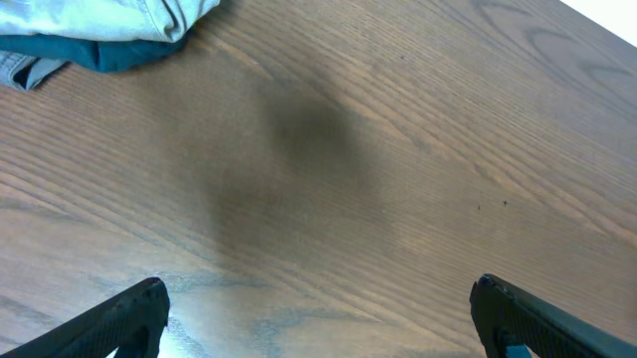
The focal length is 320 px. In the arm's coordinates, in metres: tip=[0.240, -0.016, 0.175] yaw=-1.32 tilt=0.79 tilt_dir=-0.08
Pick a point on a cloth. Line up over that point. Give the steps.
Cloth: at (25, 70)
Where the gripper would land: (248, 279)
Error right in the picture ≈ -0.180 m
Error up in the picture ≈ 0.153 m
Picture right, in the arm's axes = (cos(yaw), sin(yaw)) = (cos(-1.32), sin(-1.32)) = (0.248, -0.969)
Picture up, in the arm's axes = (-sin(yaw), cos(yaw)) = (0.969, 0.248)
Move = error right * picture right + error up * picture up = -0.180 * (0.248, -0.969) + 0.153 * (0.969, 0.248) = (0.104, 0.212) m
New position = tip + move = (0.240, -0.016) + (0.104, 0.212) = (0.344, 0.196) m
Length of the move = sqrt(0.104^2 + 0.212^2) = 0.236 m
Lined up already (within 0.02 m)? 0.236 >= 0.02, so no
